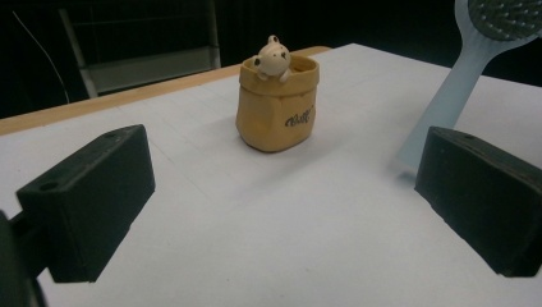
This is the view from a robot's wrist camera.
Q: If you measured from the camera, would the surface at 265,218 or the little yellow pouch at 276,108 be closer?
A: The surface at 265,218.
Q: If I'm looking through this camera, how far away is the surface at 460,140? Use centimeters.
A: 7.8 centimeters.
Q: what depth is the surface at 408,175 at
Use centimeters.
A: 25.3 centimeters.
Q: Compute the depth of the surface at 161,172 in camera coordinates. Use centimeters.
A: 25.1 centimeters.
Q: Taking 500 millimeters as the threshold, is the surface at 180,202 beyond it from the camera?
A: No.
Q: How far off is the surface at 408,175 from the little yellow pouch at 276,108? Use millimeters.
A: 135 millimeters.
